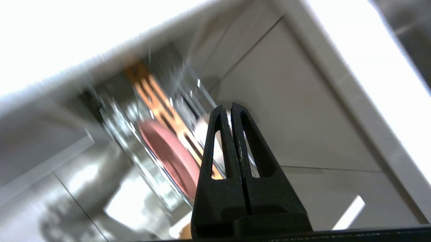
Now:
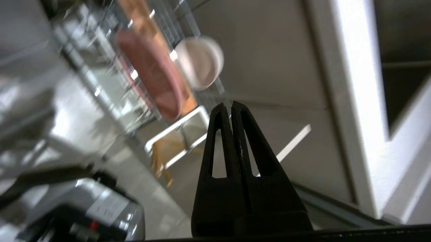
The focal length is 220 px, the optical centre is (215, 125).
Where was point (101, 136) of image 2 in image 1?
[149, 213]
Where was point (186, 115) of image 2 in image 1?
hidden
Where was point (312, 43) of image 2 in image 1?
[338, 98]
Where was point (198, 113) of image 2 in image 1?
hidden
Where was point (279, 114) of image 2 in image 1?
[327, 179]
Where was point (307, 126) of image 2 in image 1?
[360, 198]
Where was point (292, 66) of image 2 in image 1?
[324, 125]
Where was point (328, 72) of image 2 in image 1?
[369, 128]
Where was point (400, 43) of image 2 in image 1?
out of view
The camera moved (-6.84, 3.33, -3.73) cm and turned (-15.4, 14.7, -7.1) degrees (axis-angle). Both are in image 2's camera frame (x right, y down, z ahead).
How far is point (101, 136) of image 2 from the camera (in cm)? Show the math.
Match in image 1: (149, 213)
Lens distortion: small
With the camera's turn undone = (149, 213) rotated by (15.4, -14.7, 7.1) degrees = (80, 143)
Parallax in x = 80 - 101 = -21 px
Pixels from centre = 80 - 215 = -135 px
Depth = (focal length * move right - pixels from centre * move ahead) / parallax = (220 * (-6.84) - (-135) * (-3.73)) / (-21) = (-1504.8 - 503.55) / (-21) = -2008.35 / (-21) = 95.6 cm
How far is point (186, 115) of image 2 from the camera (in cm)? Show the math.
Match in image 1: hidden, so can't triangulate
Depth by eye ≈ 49.9 cm
